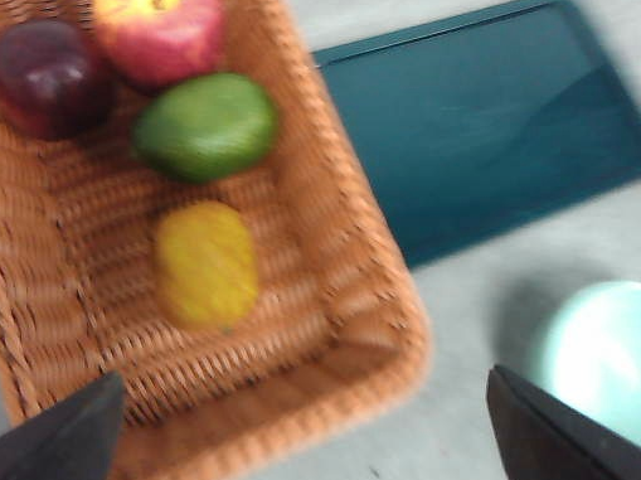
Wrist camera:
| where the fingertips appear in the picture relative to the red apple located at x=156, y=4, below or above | Below. |
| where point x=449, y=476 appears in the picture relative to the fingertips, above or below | Below. |
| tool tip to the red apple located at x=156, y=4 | 24.5 cm. |
